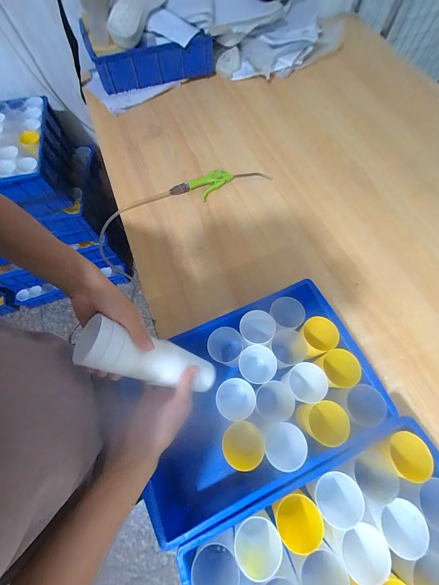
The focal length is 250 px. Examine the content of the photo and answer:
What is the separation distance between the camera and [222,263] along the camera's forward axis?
2.051ft

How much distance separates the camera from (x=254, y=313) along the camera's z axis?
469mm

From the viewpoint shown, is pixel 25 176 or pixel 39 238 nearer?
pixel 39 238

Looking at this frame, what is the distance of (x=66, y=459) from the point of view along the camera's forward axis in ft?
0.785

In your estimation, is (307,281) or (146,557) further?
(146,557)

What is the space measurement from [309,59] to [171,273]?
1346mm

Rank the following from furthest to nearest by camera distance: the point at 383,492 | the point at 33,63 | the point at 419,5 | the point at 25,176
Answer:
the point at 419,5
the point at 33,63
the point at 25,176
the point at 383,492

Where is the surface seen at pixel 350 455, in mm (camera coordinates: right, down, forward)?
(195, 243, 369)

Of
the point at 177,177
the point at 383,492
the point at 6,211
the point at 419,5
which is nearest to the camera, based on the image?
the point at 6,211

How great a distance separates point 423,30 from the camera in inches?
54.76

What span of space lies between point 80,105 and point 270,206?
1.074 m

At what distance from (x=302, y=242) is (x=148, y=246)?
40.5 cm

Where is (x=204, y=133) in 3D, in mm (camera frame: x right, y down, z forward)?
(-50, -528, 820)

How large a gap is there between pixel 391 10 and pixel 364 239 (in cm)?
141.8

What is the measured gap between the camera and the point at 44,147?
3.008 feet

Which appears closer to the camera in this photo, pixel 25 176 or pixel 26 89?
pixel 25 176

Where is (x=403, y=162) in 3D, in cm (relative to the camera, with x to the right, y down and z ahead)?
(65.4, -46.2, 87.6)

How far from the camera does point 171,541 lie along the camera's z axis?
336 mm

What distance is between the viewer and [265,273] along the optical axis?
2.055ft

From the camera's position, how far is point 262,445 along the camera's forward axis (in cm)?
37.1

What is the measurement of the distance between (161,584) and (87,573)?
3.465 ft

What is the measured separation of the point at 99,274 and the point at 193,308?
289 millimetres

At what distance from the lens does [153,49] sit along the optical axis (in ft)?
4.050
